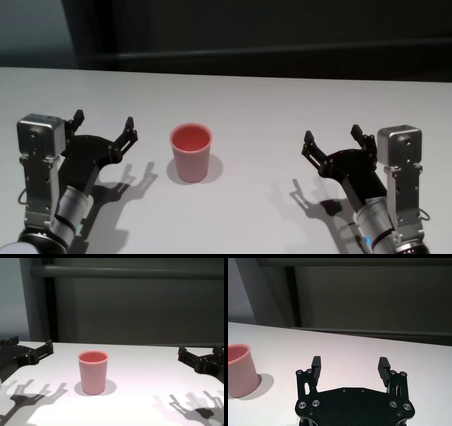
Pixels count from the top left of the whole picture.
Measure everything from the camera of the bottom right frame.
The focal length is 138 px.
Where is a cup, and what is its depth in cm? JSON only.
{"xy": [239, 370], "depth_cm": 23.5}
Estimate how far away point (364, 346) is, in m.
0.419
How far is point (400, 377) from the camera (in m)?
0.141
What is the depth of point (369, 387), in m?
0.282
